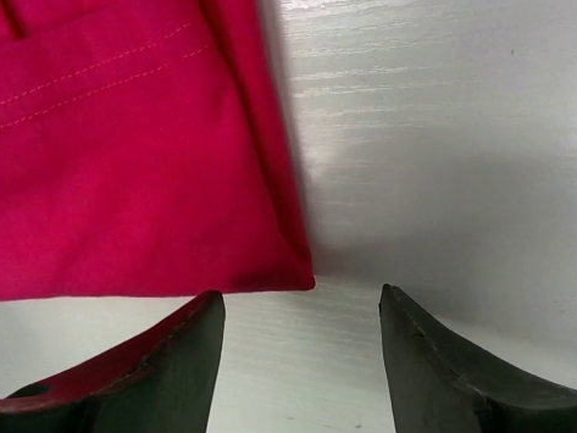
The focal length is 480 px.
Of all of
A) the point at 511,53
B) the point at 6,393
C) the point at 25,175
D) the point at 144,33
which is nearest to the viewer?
the point at 511,53

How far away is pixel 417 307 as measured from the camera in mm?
120

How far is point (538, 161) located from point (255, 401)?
0.14 metres

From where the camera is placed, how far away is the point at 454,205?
0.13m

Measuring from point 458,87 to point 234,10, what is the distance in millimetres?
61

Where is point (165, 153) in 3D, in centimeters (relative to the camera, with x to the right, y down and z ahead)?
(-3.8, -1.9, 15.2)

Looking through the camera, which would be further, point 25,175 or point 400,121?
point 25,175

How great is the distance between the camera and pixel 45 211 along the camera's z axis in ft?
0.58

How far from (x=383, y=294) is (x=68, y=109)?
116 mm

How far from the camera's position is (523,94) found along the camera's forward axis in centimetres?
11.3

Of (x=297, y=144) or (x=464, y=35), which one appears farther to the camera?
(x=297, y=144)

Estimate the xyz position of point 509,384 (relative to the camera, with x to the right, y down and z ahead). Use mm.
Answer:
(34, 26, 72)

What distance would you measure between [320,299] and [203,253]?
0.04 metres

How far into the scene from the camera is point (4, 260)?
0.19m

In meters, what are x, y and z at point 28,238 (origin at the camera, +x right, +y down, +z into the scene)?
(-0.097, 0.008, 0.184)

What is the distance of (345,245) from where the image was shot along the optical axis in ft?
0.49

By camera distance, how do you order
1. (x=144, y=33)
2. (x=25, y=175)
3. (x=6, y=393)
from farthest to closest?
1. (x=6, y=393)
2. (x=25, y=175)
3. (x=144, y=33)

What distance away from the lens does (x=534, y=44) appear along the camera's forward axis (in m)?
0.11

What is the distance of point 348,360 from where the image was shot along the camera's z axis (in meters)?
0.17

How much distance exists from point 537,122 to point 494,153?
12mm

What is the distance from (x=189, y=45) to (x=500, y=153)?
87mm

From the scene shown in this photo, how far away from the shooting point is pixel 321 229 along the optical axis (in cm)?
15.1
